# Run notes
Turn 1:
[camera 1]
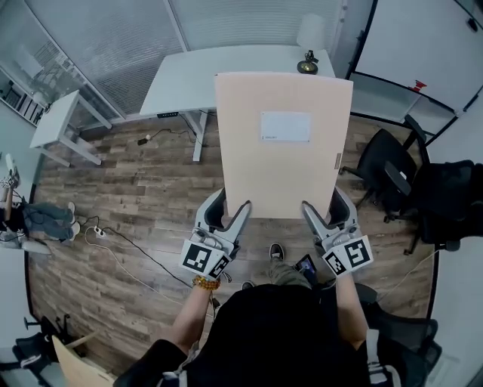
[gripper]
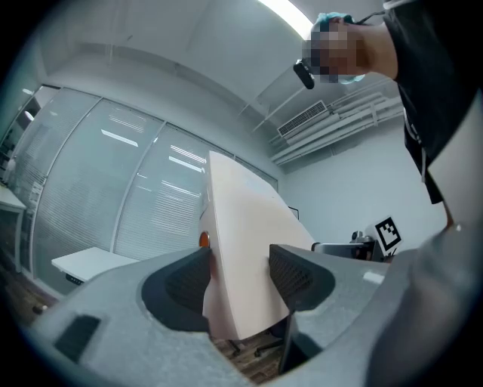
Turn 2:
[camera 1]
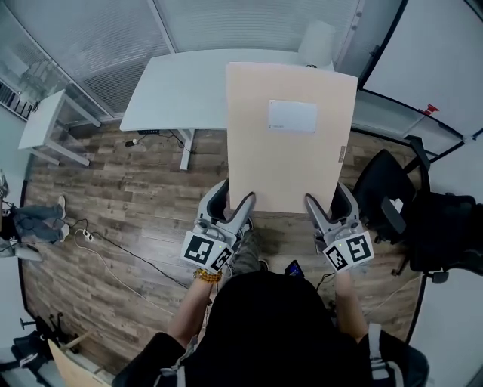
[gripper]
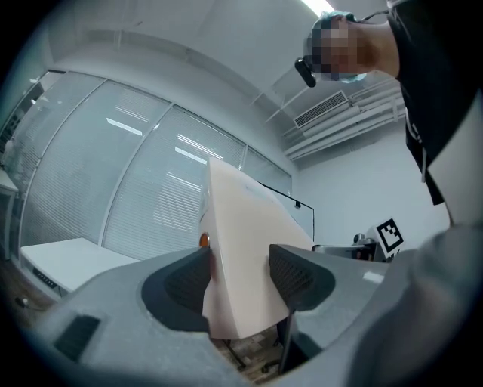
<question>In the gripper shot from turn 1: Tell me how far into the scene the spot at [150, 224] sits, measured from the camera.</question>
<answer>The spot at [150, 224] sits about 0.91 m away.</answer>
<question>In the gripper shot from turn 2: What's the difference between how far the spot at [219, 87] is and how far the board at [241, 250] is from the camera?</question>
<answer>Around 1.38 m, I think.</answer>
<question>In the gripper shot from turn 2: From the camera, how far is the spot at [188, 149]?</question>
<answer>I'd say 1.07 m.</answer>
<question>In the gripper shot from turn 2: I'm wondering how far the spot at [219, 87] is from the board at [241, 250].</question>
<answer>That's roughly 2.26 m.</answer>
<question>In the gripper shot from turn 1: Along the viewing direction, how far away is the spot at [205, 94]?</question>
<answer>About 1.66 m.</answer>
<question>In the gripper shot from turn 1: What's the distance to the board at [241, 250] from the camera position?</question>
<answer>The board at [241, 250] sits about 0.10 m away.</answer>
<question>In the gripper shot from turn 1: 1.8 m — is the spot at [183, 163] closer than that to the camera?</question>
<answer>Yes.</answer>
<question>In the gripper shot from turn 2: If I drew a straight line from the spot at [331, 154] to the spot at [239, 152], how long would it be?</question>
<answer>Straight line: 1.74 m.</answer>
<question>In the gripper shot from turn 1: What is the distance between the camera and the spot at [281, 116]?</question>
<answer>2.03 m.</answer>
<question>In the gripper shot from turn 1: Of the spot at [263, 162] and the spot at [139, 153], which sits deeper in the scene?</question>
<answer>That would be the spot at [263, 162].</answer>
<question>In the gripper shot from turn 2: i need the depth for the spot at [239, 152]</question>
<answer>1.47 m from the camera.</answer>
